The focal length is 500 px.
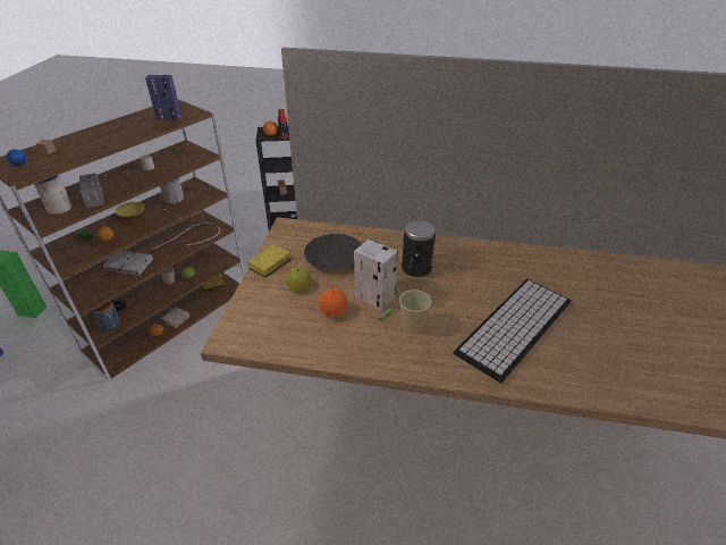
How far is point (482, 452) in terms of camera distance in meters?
1.995

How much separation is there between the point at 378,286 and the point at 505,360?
351 mm

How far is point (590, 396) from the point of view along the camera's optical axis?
1.096 m

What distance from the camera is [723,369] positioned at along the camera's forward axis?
3.792ft

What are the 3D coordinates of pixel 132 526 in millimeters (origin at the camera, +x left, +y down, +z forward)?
(819, 900, 1770)

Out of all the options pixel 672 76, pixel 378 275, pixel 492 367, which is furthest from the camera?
pixel 672 76

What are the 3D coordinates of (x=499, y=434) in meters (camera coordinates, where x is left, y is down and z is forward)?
(-0.564, 0.667, 2.058)

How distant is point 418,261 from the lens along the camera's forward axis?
1.364 metres

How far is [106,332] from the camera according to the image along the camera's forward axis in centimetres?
220.4

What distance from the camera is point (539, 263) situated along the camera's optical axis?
1.455 metres

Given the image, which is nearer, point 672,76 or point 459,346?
point 459,346

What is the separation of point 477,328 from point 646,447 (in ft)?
4.241

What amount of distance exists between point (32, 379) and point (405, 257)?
1919 millimetres

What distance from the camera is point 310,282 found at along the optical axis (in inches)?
52.88

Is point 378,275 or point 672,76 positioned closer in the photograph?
point 378,275

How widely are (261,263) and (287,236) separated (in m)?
0.181

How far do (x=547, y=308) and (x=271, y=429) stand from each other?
128.8 centimetres

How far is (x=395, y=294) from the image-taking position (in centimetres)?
133.4

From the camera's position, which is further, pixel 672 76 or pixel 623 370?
pixel 672 76

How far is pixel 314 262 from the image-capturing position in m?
1.433

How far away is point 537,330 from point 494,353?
0.464 feet

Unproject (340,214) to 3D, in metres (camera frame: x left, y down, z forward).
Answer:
(0.083, -0.218, 1.863)

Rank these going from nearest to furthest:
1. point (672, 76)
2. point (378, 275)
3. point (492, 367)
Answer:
point (492, 367) < point (378, 275) < point (672, 76)
